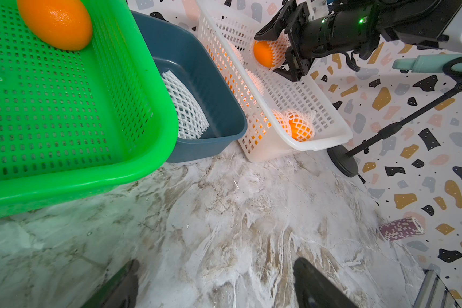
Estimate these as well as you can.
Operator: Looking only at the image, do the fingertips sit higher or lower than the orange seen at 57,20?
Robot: Lower
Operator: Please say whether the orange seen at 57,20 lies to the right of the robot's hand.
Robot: No
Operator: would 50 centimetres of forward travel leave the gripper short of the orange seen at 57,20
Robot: No
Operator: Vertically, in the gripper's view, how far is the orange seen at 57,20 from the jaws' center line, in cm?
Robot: 13.9 up
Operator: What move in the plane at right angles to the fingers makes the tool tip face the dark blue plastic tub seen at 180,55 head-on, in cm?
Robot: 6.9 left, 11.1 up
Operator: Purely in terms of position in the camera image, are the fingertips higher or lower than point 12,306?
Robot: Higher
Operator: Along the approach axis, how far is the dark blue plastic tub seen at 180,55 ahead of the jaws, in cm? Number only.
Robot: 34.3
